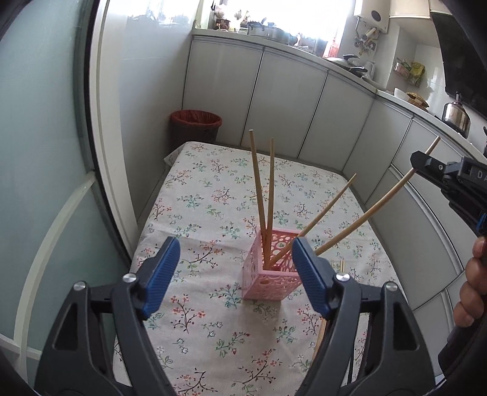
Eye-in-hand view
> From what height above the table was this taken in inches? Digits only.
11.2
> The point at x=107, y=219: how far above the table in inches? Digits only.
1.2
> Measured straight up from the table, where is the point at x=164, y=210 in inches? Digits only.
0.0
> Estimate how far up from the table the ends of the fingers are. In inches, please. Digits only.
6.9
